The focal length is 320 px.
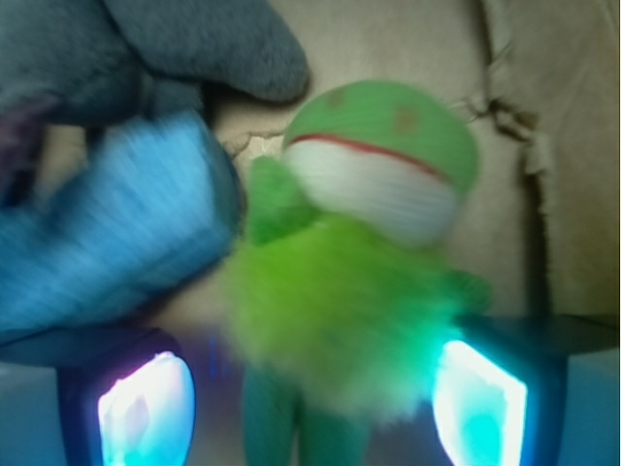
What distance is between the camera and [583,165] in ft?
0.24

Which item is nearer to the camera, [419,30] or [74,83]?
[74,83]

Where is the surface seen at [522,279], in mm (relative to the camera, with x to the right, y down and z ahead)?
(56, 10, 75)

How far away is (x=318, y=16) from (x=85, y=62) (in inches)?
2.31

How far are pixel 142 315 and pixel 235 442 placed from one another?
0.04m

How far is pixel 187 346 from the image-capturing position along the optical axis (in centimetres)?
8.3

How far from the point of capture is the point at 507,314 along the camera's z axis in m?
0.07

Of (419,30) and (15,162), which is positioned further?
(419,30)

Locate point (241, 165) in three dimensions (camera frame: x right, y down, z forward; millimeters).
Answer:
(-14, -18, 81)

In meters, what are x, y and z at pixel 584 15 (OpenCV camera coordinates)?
(0.079, -0.061, 0.073)

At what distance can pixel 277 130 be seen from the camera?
0.08 m

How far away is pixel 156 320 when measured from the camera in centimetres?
8.4

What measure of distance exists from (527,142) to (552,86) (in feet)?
0.05

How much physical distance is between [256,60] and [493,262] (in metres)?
0.07

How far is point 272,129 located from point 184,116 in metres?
0.02

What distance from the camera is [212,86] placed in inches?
3.22

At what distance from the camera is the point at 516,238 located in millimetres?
75

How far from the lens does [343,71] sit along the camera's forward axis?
80 mm

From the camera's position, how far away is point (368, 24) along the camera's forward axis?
8.0 centimetres

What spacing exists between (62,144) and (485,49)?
0.12m

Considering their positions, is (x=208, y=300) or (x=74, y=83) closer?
(x=74, y=83)
